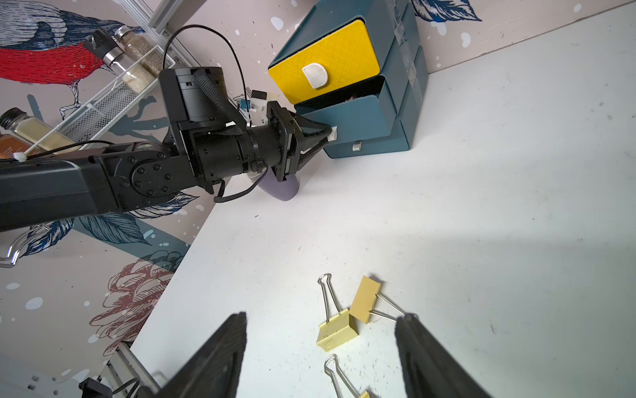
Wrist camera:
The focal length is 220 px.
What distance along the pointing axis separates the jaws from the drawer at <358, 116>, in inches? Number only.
11.9
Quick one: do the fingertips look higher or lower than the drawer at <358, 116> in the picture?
lower
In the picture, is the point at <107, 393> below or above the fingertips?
below
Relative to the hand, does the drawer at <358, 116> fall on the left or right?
right
